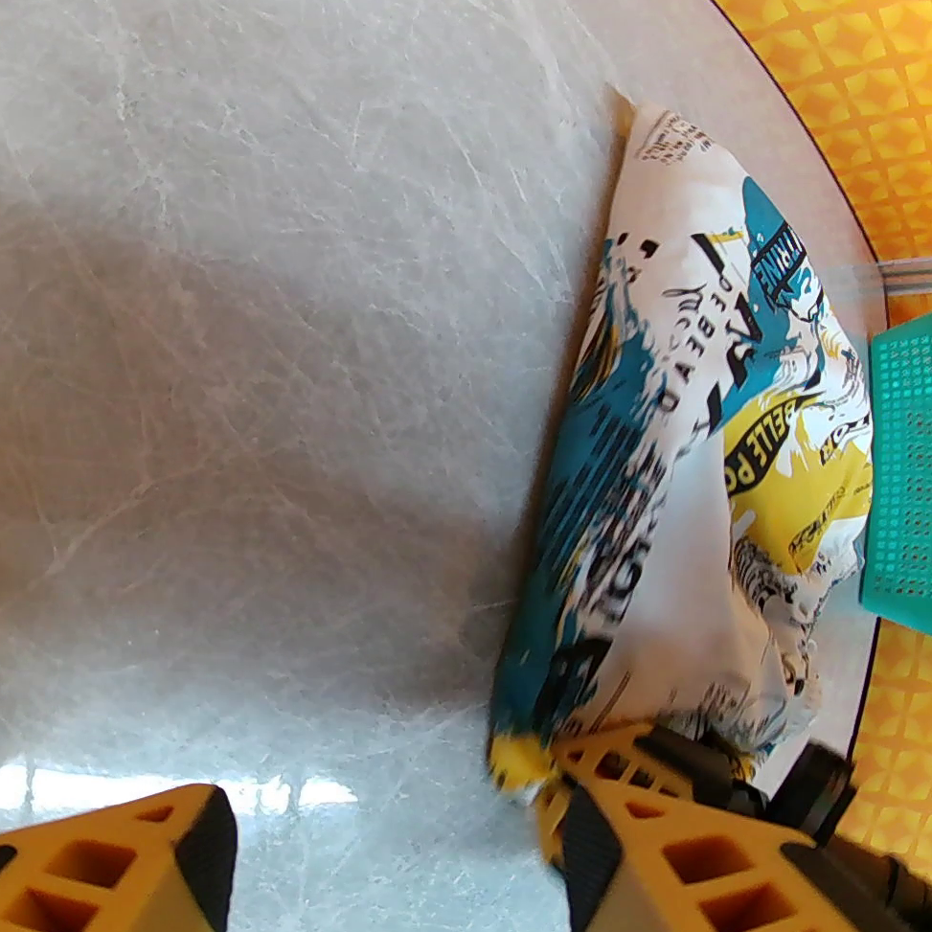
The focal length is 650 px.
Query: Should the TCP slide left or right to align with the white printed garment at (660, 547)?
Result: Pretty sure it's right.
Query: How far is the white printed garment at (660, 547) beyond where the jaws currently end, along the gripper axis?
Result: 8.5 cm along the approach axis.
